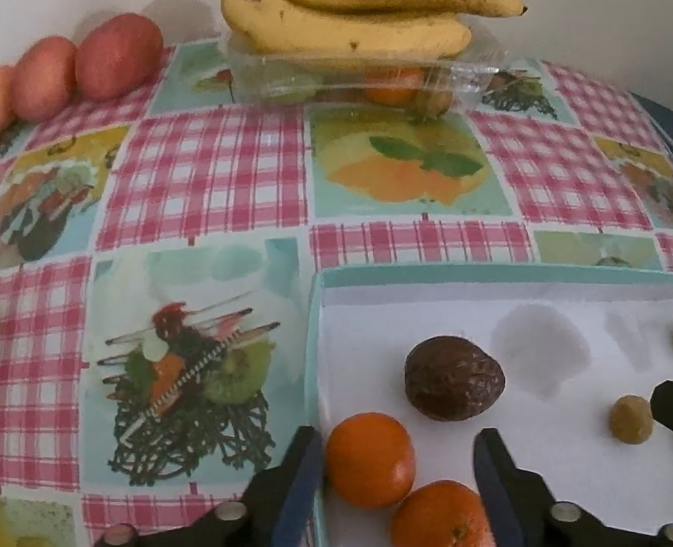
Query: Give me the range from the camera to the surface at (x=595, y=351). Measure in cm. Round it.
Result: 17cm
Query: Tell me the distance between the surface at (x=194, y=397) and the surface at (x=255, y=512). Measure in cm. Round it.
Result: 10cm
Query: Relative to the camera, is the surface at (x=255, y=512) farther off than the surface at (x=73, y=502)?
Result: no
